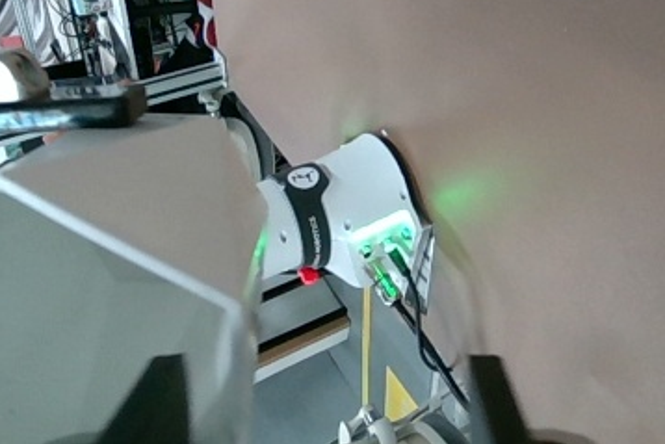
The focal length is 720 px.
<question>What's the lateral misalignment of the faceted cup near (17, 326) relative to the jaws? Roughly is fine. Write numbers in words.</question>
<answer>Left by eight centimetres.</answer>
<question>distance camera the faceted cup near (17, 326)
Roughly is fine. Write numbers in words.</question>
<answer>Seventeen centimetres.</answer>
